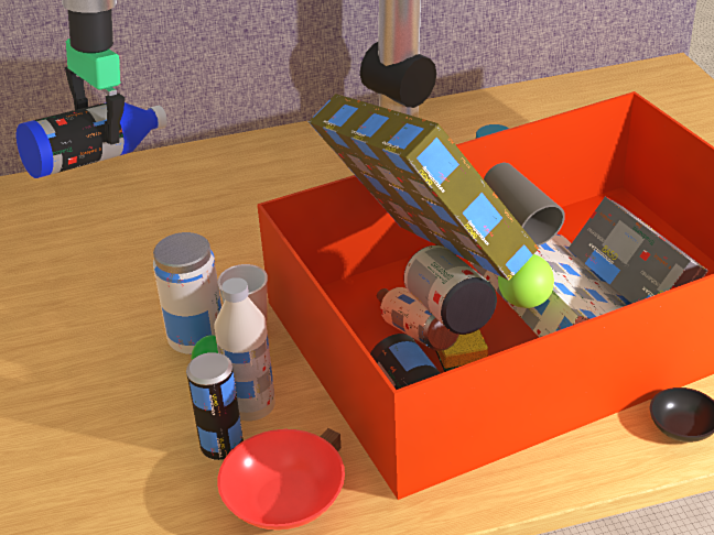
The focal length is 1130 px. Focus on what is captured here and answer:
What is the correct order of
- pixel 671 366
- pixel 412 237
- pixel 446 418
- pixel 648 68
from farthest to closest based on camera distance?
pixel 648 68 > pixel 412 237 > pixel 671 366 > pixel 446 418

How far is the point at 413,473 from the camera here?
1.287m

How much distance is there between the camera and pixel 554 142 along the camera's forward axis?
5.428ft

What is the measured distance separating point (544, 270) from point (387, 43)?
0.532 metres

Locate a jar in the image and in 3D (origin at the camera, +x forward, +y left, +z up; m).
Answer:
(186, 288), at (1.435, 0.217, -0.027)

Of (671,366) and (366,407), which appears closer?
(366,407)

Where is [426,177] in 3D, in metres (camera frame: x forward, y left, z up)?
(1.225, -0.076, 0.097)

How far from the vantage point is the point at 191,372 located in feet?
4.225

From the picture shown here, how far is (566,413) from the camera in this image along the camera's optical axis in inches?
53.20

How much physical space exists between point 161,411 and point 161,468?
0.319 ft

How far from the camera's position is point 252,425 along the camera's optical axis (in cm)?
140.4

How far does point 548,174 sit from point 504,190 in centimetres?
21.9

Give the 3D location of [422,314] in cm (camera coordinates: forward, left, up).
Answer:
(141.9, -8.2, -5.9)

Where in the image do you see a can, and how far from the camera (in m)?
(415, 319), 1.425 m

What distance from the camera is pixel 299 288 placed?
4.657 ft

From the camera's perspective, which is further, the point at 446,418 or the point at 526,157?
the point at 526,157

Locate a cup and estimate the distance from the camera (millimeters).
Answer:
(526, 203), 1456 millimeters

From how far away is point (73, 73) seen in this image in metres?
1.398

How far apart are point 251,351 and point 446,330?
0.248 m

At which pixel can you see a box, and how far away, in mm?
(424, 183), 1235 mm

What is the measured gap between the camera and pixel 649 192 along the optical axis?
5.609 ft
